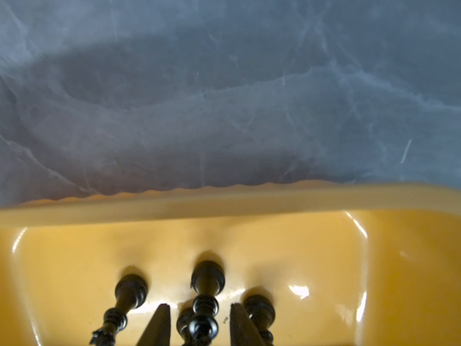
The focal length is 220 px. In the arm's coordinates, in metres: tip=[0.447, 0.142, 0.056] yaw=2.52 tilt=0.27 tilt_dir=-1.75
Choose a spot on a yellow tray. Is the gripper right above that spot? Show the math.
Yellow tray: pixel (386, 268)
Where the gripper would land: (203, 271)
Offset right in the image ≈ 0.094 m
Offset up in the image ≈ 0.007 m
Image right, in the arm's axes = (cos(yaw), sin(yaw)) = (cos(2.52), sin(2.52)) = (-0.813, 0.582)
Image up, in the arm's axes = (-sin(yaw), cos(yaw)) = (-0.582, -0.813)
Move = offset right · image right + offset up · image up = 0.094 · (-0.813, 0.582) + 0.007 · (-0.582, -0.813) = (-0.080, 0.049) m
Target = tip + move = (0.447, 0.142) + (-0.080, 0.049) = (0.367, 0.191) m
Distance to move = √((-0.080)² + 0.049²) = 0.094 m
Lined up (within 0.02 m)? 0.094 ≥ 0.02, so no
